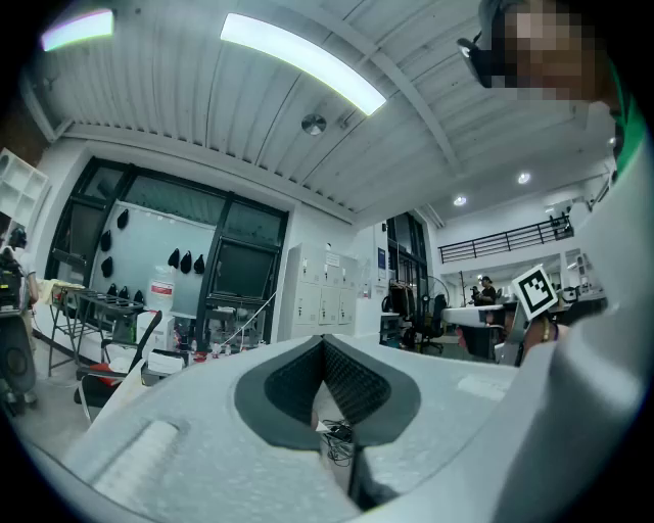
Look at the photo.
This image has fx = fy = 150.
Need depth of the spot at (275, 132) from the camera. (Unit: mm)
1438 millimeters
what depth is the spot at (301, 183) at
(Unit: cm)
228.9 centimeters
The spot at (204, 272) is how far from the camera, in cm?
166.2 centimeters
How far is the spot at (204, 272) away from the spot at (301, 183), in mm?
1897 millimeters
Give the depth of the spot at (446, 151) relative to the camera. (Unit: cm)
119.8 centimeters
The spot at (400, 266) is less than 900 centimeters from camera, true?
yes
